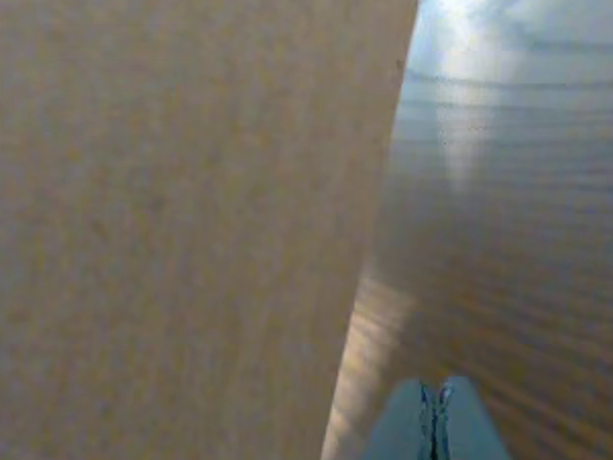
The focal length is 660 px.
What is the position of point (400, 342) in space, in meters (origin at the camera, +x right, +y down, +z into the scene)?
(0.038, 0.045, 0.264)

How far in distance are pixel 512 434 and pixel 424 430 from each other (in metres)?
0.134

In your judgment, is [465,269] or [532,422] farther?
[465,269]

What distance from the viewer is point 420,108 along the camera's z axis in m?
0.323

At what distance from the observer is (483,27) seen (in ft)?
0.986

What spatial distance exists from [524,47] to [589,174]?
84mm

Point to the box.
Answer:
[92, 192]

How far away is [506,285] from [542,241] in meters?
0.020

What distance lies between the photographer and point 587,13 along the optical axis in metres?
0.236

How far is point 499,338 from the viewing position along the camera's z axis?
0.704 ft

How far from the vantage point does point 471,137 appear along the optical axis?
0.274 meters

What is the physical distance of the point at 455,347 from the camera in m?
0.234

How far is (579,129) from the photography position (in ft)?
0.710

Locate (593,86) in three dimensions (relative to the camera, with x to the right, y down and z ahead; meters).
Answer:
(0.101, -0.051, 0.218)

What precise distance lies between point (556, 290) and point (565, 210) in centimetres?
2.8

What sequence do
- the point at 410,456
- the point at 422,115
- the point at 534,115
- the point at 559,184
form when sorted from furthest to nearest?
the point at 422,115, the point at 534,115, the point at 559,184, the point at 410,456

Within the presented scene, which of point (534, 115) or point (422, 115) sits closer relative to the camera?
point (534, 115)

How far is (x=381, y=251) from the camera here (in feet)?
1.000
